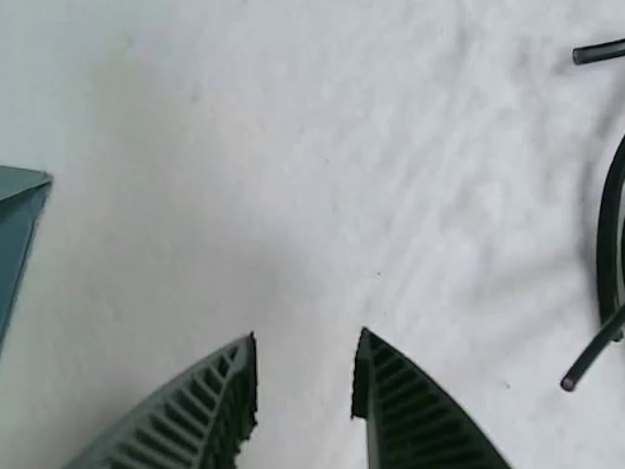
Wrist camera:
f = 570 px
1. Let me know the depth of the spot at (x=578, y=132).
The distance between the lens and the spot at (x=578, y=132) is 18.1 cm.
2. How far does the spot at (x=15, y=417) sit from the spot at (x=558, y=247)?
The straight-line distance between the spot at (x=558, y=247) and the spot at (x=15, y=417) is 18.4 cm.
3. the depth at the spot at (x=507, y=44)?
The spot at (x=507, y=44) appears at a camera distance of 19.1 cm.
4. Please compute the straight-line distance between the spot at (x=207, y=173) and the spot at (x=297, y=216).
The spot at (x=207, y=173) and the spot at (x=297, y=216) are 3.6 cm apart.
